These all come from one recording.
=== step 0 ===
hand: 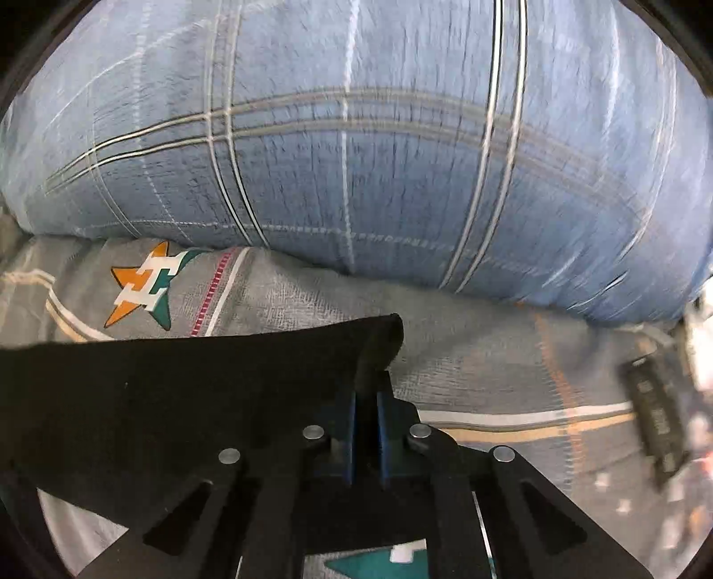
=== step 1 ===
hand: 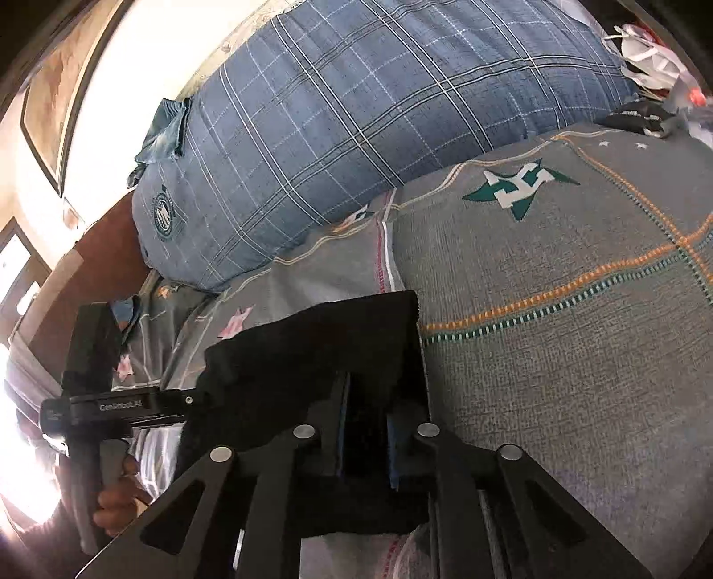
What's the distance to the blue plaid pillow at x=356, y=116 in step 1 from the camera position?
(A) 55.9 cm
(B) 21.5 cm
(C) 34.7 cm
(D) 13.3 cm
(C) 34.7 cm
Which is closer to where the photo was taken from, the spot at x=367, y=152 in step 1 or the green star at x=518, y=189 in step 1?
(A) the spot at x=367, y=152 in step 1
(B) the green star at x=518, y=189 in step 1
(B) the green star at x=518, y=189 in step 1
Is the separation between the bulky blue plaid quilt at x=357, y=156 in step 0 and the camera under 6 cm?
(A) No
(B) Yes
(A) No
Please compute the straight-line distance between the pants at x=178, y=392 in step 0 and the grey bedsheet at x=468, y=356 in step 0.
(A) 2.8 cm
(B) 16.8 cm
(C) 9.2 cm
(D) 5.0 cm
(B) 16.8 cm
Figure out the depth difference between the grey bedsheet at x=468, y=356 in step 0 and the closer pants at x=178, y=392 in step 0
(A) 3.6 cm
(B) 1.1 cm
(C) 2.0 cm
(A) 3.6 cm
